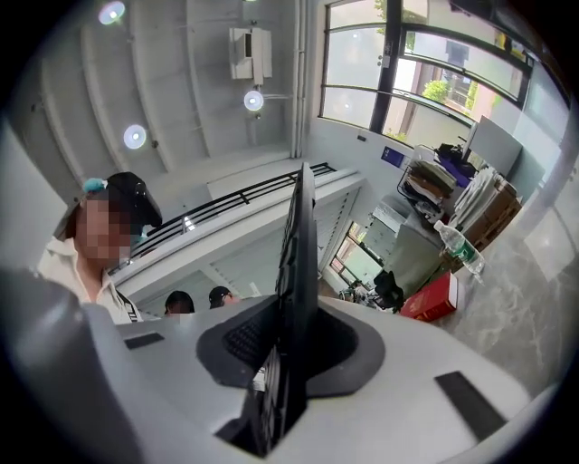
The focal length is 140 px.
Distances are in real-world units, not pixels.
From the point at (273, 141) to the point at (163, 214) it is 5.0 m.
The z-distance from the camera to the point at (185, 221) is 2.4 m.
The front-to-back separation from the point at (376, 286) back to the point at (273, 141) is 2.6 m.
